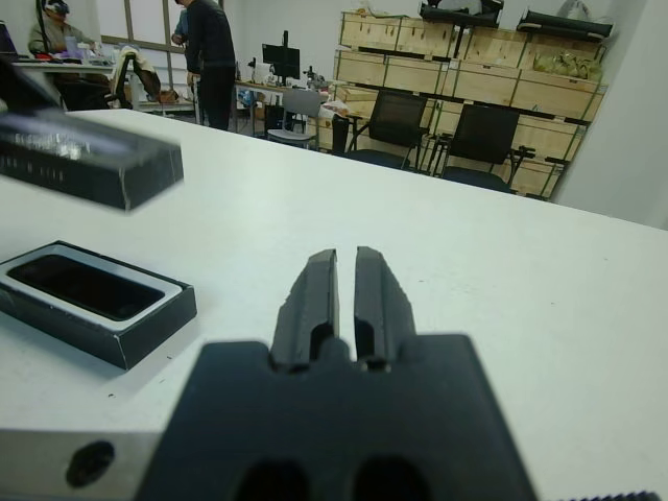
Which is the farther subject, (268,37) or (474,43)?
(268,37)

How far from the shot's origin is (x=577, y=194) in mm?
2404

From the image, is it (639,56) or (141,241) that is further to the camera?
(639,56)

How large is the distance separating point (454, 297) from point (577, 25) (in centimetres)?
315.7

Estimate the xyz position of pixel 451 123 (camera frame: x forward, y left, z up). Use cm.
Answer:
(276.5, -95.4, 128.9)

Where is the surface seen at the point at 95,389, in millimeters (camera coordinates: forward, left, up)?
(138, 112, -55)

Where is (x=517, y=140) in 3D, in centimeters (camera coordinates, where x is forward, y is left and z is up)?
(261.7, -146.2, 108.0)

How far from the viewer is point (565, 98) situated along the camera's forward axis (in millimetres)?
2391

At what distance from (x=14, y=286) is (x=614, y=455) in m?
0.314

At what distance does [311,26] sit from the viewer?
12.484ft

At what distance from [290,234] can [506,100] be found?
2.949 metres

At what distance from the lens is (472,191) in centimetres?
54.7

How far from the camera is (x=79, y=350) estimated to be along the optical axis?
15.4 cm

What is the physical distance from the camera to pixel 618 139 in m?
2.081

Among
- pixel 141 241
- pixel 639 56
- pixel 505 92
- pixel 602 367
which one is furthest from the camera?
pixel 505 92

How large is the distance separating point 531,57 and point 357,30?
155.2 centimetres

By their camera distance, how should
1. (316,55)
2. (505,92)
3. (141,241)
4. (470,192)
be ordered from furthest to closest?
(316,55) > (505,92) > (470,192) > (141,241)

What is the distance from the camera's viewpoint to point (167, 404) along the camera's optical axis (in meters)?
0.138

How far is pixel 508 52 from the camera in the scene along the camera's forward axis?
8.360 feet

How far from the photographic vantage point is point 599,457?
144 millimetres

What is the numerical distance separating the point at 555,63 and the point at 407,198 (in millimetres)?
2986

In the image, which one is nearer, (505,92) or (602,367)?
(602,367)

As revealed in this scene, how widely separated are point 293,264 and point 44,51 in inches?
151.44
